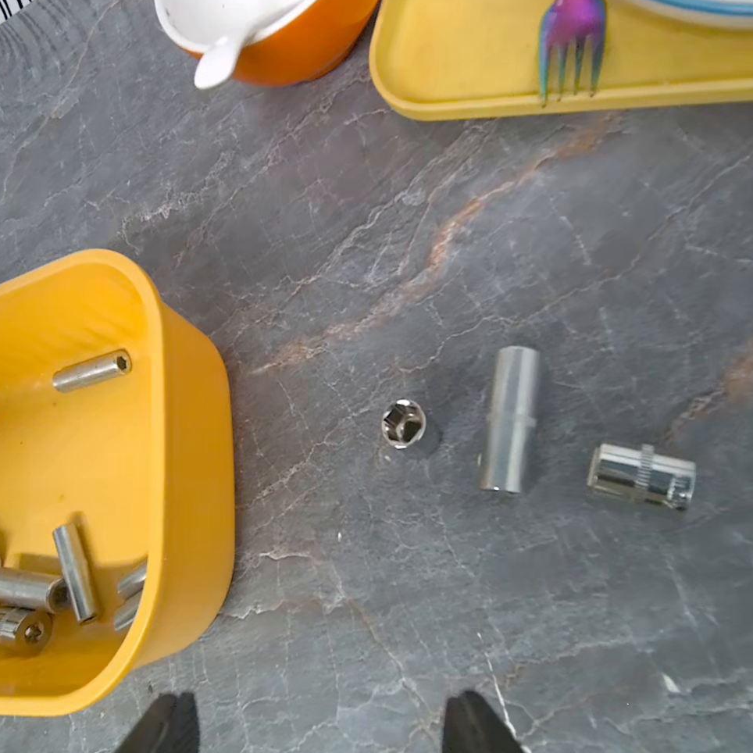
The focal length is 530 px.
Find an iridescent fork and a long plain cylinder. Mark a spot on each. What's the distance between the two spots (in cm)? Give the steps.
Iridescent fork: at (571, 33), depth ≈ 20.6 cm
Long plain cylinder: at (511, 420), depth ≈ 18.0 cm
Gap across the image ≈ 14.6 cm
Depth gap = 20.6 - 18.0 = 2.6 cm
Total distance = √(gap across the image² + depth gap²) = √(14.6² + 2.6²) = 14.8 cm
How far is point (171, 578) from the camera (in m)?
0.175
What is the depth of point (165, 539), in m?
0.172
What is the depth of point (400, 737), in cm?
18.9
